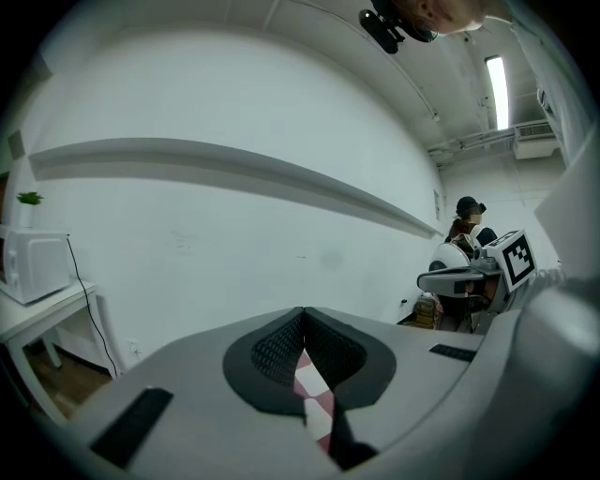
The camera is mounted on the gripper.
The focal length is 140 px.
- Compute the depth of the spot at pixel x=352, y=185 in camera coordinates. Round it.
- Around 0.86 m.
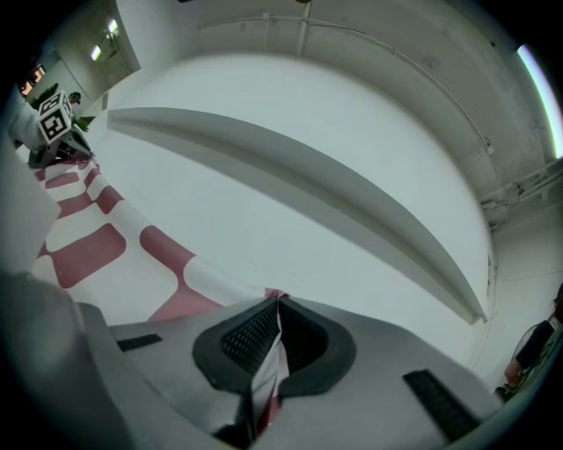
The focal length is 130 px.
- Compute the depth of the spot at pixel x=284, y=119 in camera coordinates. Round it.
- Around 0.41 m.
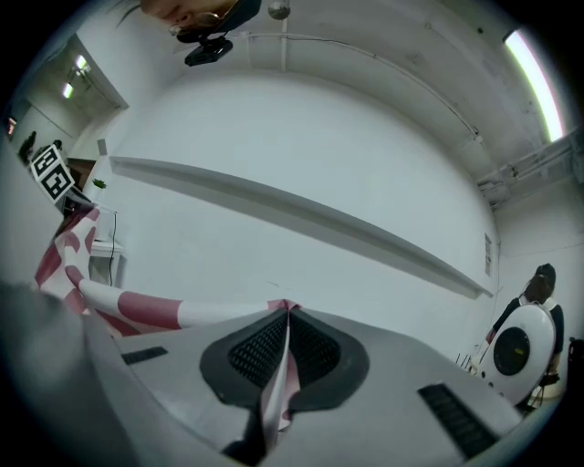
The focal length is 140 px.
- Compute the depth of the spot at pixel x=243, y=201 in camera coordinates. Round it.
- Around 0.84 m.
